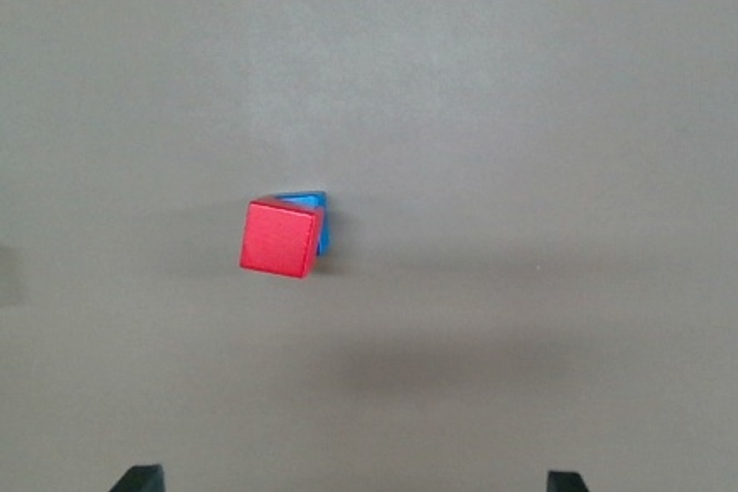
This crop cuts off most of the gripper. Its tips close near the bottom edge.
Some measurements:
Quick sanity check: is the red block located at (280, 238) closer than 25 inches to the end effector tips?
yep

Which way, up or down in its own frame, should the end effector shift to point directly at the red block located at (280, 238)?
up

